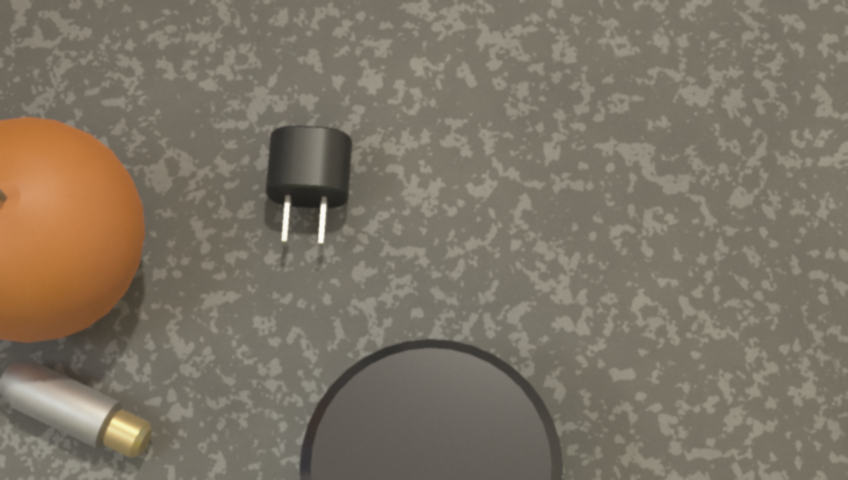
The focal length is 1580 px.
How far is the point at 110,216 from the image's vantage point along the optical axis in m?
0.51

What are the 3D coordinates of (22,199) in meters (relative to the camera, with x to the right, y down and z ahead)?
(-0.126, -0.013, 0.495)

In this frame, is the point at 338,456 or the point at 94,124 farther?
the point at 94,124

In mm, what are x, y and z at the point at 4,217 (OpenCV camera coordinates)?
(-131, -7, 494)

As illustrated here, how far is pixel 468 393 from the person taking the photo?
0.51 m

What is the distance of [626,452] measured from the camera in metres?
0.54

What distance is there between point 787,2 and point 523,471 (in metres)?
0.21

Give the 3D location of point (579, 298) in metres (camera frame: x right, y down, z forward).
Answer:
(0.055, 0.021, 0.555)

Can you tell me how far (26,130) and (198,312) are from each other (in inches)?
3.55

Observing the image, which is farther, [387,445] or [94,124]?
[94,124]

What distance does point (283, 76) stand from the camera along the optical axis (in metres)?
0.58

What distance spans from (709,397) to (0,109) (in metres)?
0.28

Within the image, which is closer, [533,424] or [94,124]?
[533,424]

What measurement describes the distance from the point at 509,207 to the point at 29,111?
7.05 inches

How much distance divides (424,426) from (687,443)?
0.10 metres

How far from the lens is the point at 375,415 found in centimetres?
50.9

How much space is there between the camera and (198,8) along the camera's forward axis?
589 mm

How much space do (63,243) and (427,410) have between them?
127 mm

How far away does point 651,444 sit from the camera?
0.54 metres

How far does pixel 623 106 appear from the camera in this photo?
1.888 ft

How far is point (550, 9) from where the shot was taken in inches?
23.10
